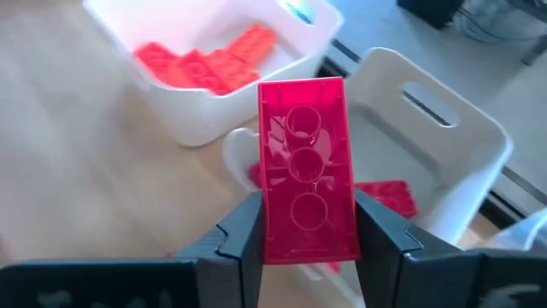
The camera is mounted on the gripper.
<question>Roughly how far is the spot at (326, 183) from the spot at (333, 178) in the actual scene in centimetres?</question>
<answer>0.3</answer>
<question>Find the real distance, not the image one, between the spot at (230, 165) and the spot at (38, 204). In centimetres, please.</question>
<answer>16.0</answer>
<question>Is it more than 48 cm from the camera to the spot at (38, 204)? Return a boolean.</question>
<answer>False</answer>
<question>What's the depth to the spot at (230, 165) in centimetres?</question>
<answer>16.9</answer>
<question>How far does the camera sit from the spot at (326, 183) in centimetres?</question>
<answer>9.5</answer>
